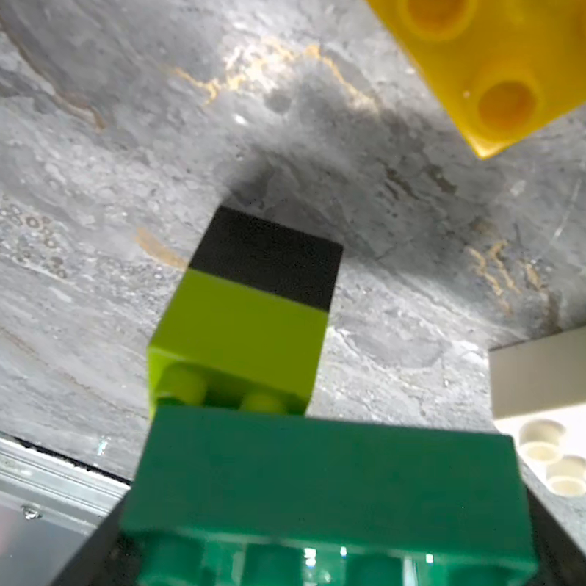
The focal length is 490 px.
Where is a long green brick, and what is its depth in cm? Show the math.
Position in the image: (271, 504)
Edges: (125, 507), (533, 545)
Span in pixels = √((533 - 125)² + (545 - 507)²) = 410 px
Actual span ≈ 5.9 cm
Distance from the camera = focal length · actual span / span in pixels = 490 · 5.9 / 410 = 7.1 cm
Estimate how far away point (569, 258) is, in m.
0.107
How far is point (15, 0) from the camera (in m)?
0.090
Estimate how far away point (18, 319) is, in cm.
15.8
